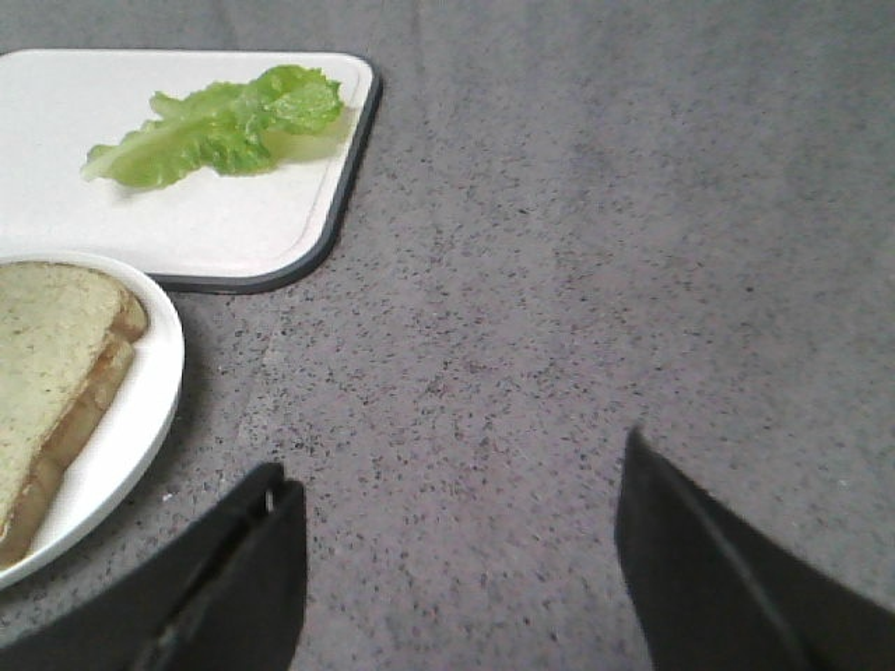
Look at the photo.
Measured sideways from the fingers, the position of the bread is 17.3 cm left.
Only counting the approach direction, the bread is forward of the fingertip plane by 19.5 cm.
